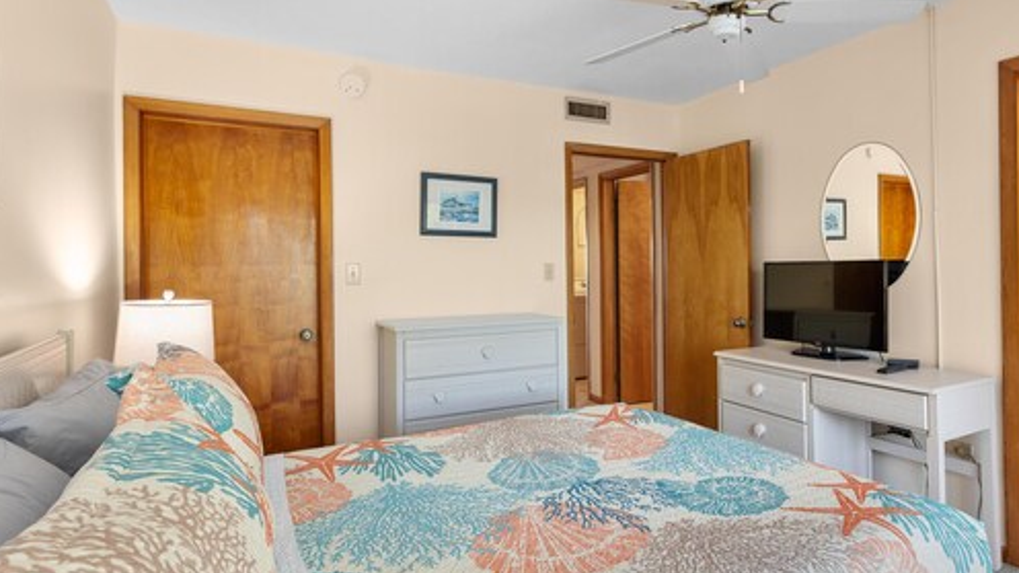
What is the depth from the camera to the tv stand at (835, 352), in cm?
312.7
